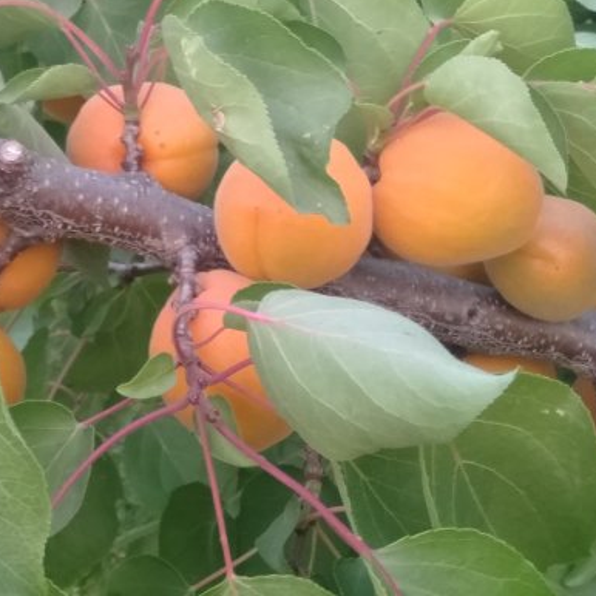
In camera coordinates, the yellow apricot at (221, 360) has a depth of 50.8 centimeters.
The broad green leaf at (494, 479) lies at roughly 51.5 centimeters from the camera.
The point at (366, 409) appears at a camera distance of 44.5 centimeters.
